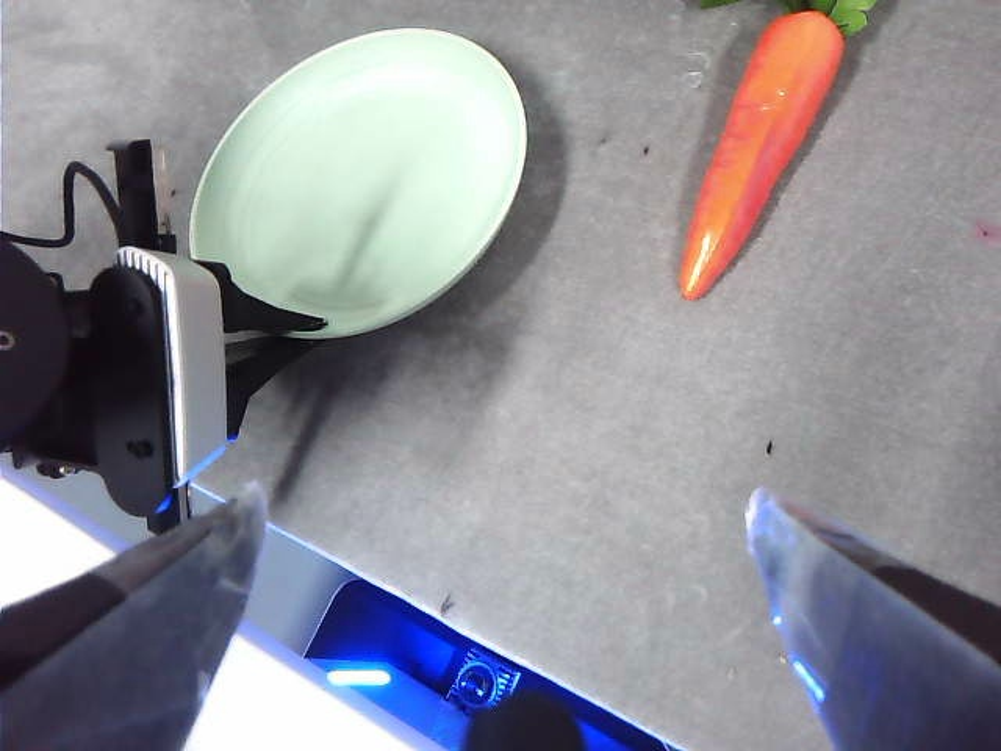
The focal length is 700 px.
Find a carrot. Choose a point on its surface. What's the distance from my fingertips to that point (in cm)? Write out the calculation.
Where the fingertips would meet: at (512, 509), depth ~ 13.4 cm
Carrot: at (760, 143), depth ~ 32.0 cm
Ahead = object depth - fingertip depth = 32.0 - 13.4 = 18.6 cm
Right of the fingertips ~ 11.2 cm
Down from the fingertips ~ -13.0 cm
Straight-line distance = sqrt(ahead**2 + right**2 + down**2) = sqrt(18.6**2 + 11.2**2 + (-13.0)**2) = 25.3 cm
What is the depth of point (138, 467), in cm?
24.9
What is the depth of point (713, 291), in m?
0.336
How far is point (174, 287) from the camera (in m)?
0.229
